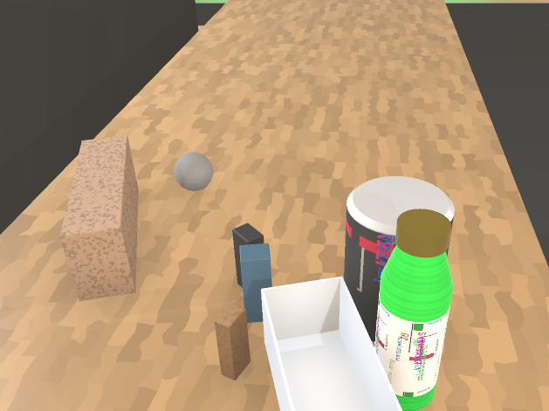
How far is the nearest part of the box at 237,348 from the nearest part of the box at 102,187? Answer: 119 millimeters
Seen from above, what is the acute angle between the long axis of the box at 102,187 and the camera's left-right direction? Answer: 79°
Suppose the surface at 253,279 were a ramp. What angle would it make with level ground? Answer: 90°
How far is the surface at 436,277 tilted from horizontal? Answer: 73°
